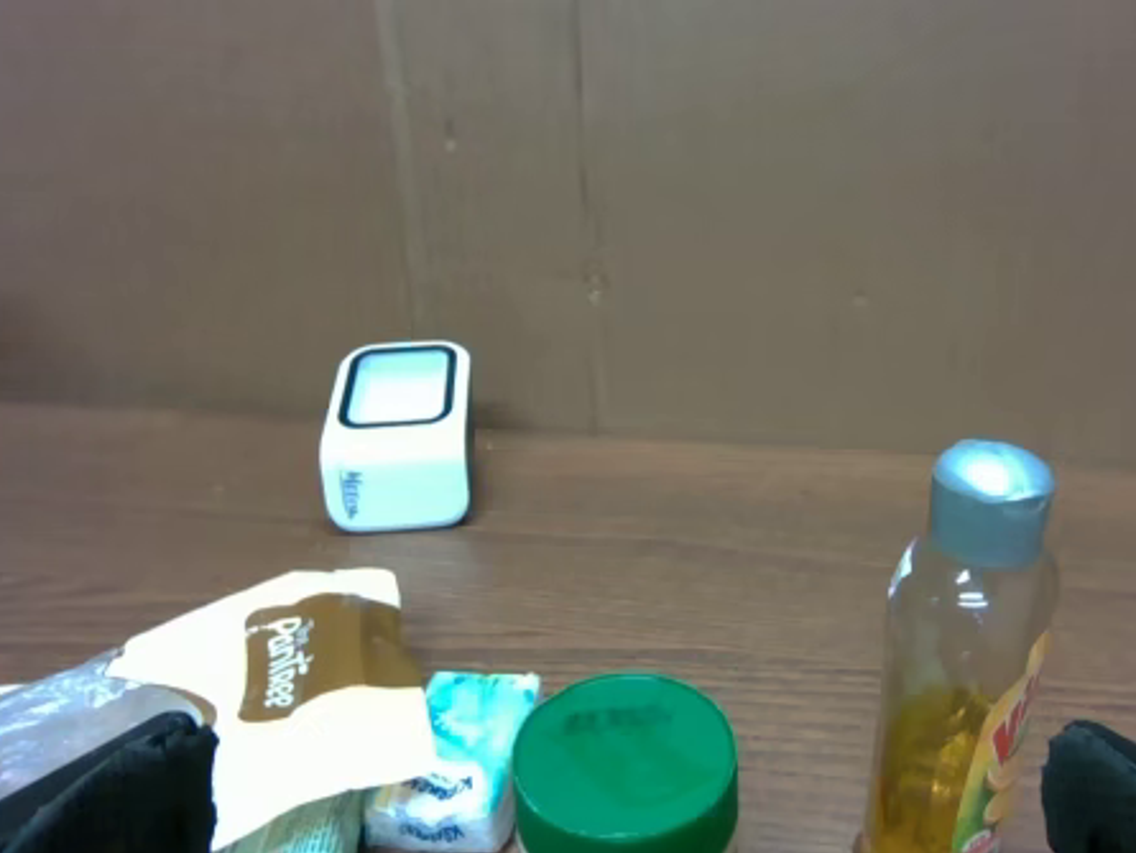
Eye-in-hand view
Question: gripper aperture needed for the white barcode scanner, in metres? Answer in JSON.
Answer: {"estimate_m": 0.090}

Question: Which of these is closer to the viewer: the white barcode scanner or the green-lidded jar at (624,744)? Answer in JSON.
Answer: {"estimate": "green-lidded jar"}

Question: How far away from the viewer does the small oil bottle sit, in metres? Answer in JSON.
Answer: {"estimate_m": 0.221}

